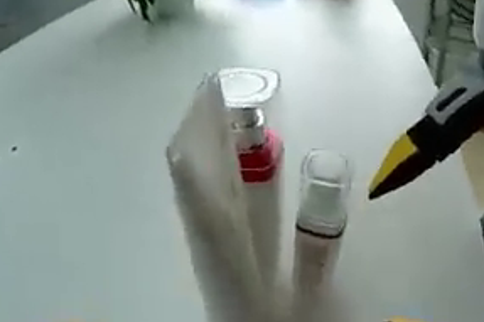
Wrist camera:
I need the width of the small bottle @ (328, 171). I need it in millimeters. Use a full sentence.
The span of the small bottle @ (328, 171) from edge to edge is 29 millimeters.
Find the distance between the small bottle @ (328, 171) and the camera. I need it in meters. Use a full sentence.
Seen from the camera, the small bottle @ (328, 171) lies at a depth of 0.19 meters.
